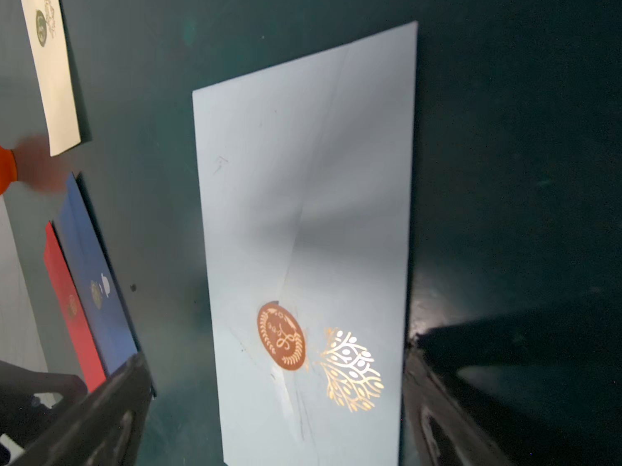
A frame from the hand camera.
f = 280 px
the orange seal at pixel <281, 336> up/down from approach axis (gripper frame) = 22 mm down.
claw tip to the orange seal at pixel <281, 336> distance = 40 mm.
